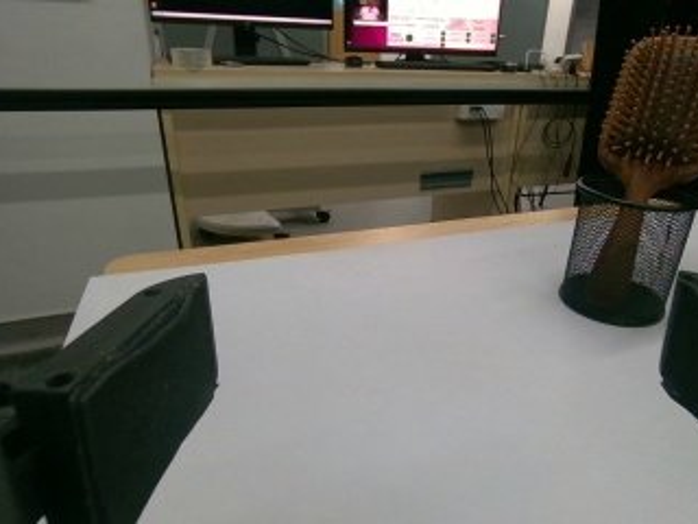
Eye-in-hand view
Estimate depth: the cup seen at (627, 254). I need it in millimeters. 328 millimeters
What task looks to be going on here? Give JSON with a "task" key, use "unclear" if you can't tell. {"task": "unclear"}
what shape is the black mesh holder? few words round, open-topped cylinder
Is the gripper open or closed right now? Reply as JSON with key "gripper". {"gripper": "open"}
